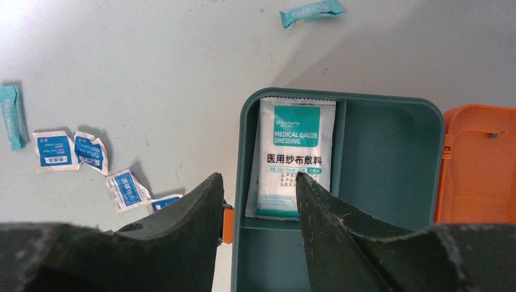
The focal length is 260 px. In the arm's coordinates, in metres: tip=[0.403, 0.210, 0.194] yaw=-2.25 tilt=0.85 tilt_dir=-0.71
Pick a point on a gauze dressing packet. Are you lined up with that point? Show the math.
Gauze dressing packet: at (296, 120)
Going straight down, the gripper lands at: (257, 165)
Gap right in the picture ~ 0.031 m
Gap up in the picture ~ 0.037 m
Picture right, in the arm's axes = (cos(yaw), sin(yaw)) = (cos(-2.25), sin(-2.25)) = (-0.628, -0.778)
Picture up, in the arm's axes = (-sin(yaw), cos(yaw)) = (0.778, -0.628)
Move = gap right * picture right + gap up * picture up = 0.031 * (-0.628, -0.778) + 0.037 * (0.778, -0.628) = (0.009, -0.047) m
Goal = tip + move = (0.403, 0.210) + (0.009, -0.047) = (0.412, 0.163) m
Length of the move = sqrt(0.009**2 + (-0.047)**2) = 0.048 m
Lined up (within 0.02 m)? 0.048 >= 0.02, so no
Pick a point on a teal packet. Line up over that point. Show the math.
Teal packet: at (18, 142)
Going straight down, the gripper lands at: (257, 165)
Gap right in the picture ~ -0.287 m
Gap up in the picture ~ 0.016 m
Picture right, in the arm's axes = (cos(yaw), sin(yaw)) = (cos(-2.25), sin(-2.25)) = (-0.628, -0.778)
Picture up, in the arm's axes = (-sin(yaw), cos(yaw)) = (0.778, -0.628)
Move = gap right * picture right + gap up * picture up = -0.287 * (-0.628, -0.778) + 0.016 * (0.778, -0.628) = (0.193, 0.213) m
Goal = tip + move = (0.403, 0.210) + (0.193, 0.213) = (0.596, 0.423) m
Length of the move = sqrt(0.193**2 + 0.213**2) = 0.287 m
Already lined up (within 0.02 m)? 0.287 >= 0.02, so no
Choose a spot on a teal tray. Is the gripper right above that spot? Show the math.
Teal tray: at (389, 128)
Going straight down, the gripper lands at: (257, 165)
Gap right in the picture ~ 0.112 m
Gap up in the picture ~ 0.031 m
Picture right, in the arm's axes = (cos(yaw), sin(yaw)) = (cos(-2.25), sin(-2.25)) = (-0.628, -0.778)
Picture up, in the arm's axes = (-sin(yaw), cos(yaw)) = (0.778, -0.628)
Move = gap right * picture right + gap up * picture up = 0.112 * (-0.628, -0.778) + 0.031 * (0.778, -0.628) = (-0.046, -0.107) m
Goal = tip + move = (0.403, 0.210) + (-0.046, -0.107) = (0.357, 0.103) m
Length of the move = sqrt((-0.046)**2 + (-0.107)**2) = 0.116 m
Lined up (within 0.02 m)? 0.116 >= 0.02, so no
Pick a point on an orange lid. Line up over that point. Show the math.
Orange lid: at (477, 182)
Going straight down, the gripper lands at: (257, 165)
Gap right in the picture ~ 0.229 m
Gap up in the picture ~ -0.022 m
Picture right, in the arm's axes = (cos(yaw), sin(yaw)) = (cos(-2.25), sin(-2.25)) = (-0.628, -0.778)
Picture up, in the arm's axes = (-sin(yaw), cos(yaw)) = (0.778, -0.628)
Move = gap right * picture right + gap up * picture up = 0.229 * (-0.628, -0.778) + (-0.022) * (0.778, -0.628) = (-0.161, -0.164) m
Goal = tip + move = (0.403, 0.210) + (-0.161, -0.164) = (0.242, 0.046) m
Length of the move = sqrt((-0.161)**2 + (-0.164)**2) = 0.230 m
Already lined up (within 0.02 m)? 0.230 >= 0.02, so no
